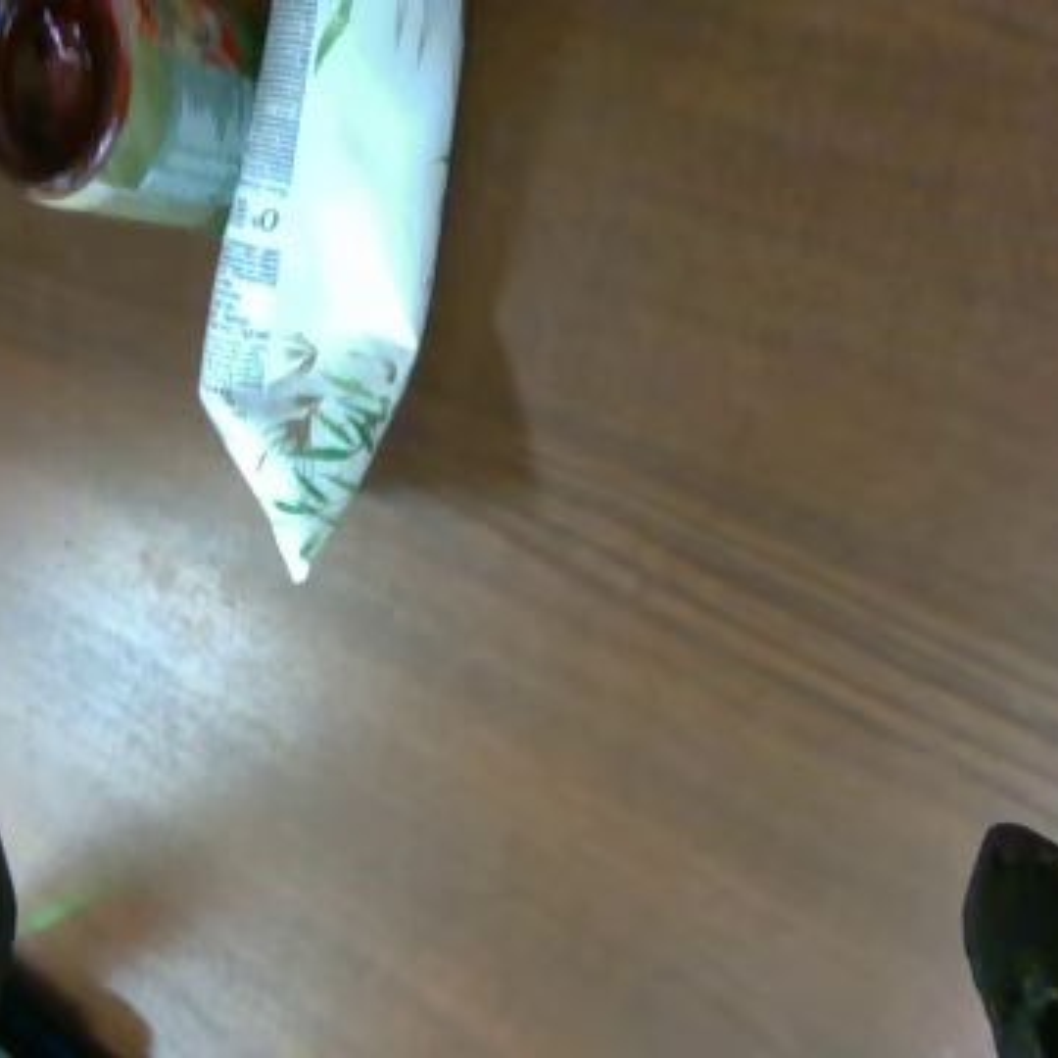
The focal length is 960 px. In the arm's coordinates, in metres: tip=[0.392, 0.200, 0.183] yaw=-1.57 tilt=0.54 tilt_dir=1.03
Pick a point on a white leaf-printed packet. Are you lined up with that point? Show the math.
White leaf-printed packet: at (333, 230)
Where the gripper would land: (799, 558)
Error right in the image ≈ -0.124 m
Error up in the image ≈ 0.088 m
Image right, in the arm's axes = (cos(yaw), sin(yaw)) = (cos(-1.57), sin(-1.57)) = (0.001, -1.000)
Image up, in the arm's axes = (-sin(yaw), cos(yaw)) = (1.000, 0.001)
Move = error right × image right + error up × image up = -0.124 × (0.001, -1.000) + 0.088 × (1.000, 0.001) = (0.088, 0.124) m
Goal = tip + move = (0.392, 0.200) + (0.088, 0.124) = (0.480, 0.324) m
Distance to move = √(0.088² + 0.124²) = 0.152 m
Lined up (within 0.02 m)? 0.152 ≥ 0.02, so no
